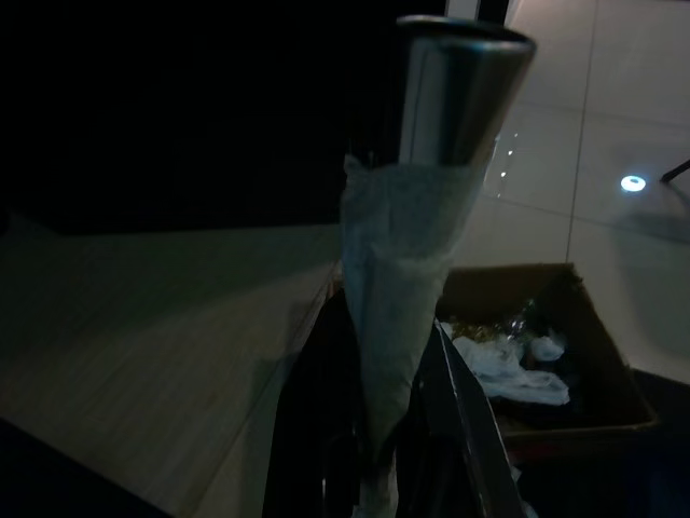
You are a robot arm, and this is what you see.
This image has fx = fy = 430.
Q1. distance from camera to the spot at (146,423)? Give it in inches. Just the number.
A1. 33.0

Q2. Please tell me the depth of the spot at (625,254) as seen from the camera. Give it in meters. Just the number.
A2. 1.047

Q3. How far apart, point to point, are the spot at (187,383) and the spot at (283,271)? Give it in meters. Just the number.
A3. 0.334

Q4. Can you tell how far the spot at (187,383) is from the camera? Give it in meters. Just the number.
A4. 0.882

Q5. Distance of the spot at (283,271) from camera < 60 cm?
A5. Nope.

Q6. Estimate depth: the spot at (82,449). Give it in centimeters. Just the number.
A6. 81.3

